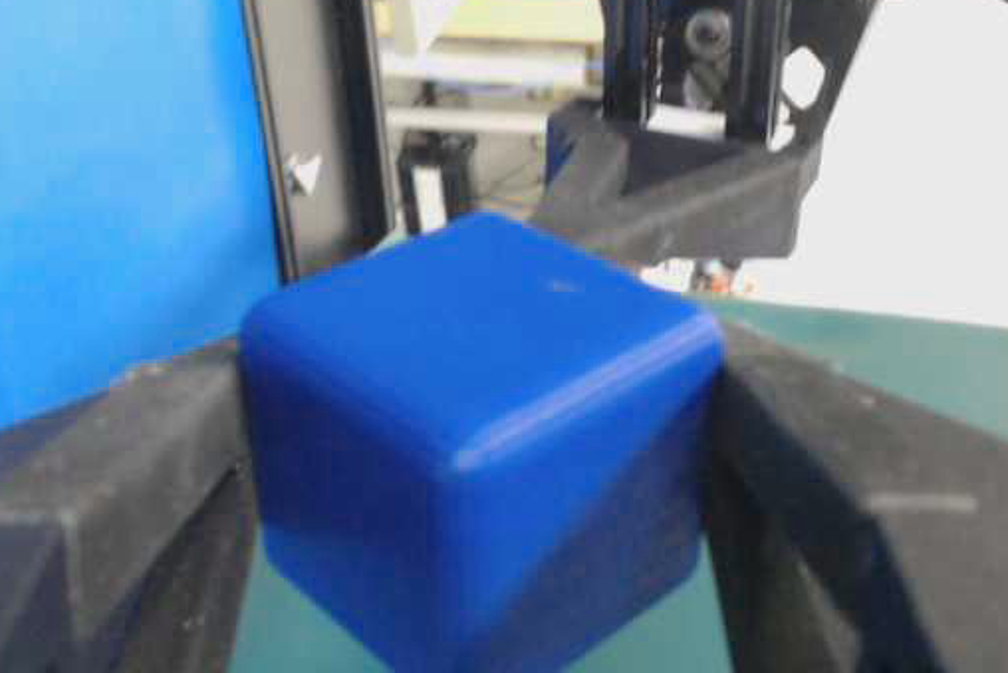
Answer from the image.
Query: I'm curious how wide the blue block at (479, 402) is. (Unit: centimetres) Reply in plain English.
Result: To fit around the blue block at (479, 402), the fingers should spread 5.4 centimetres.
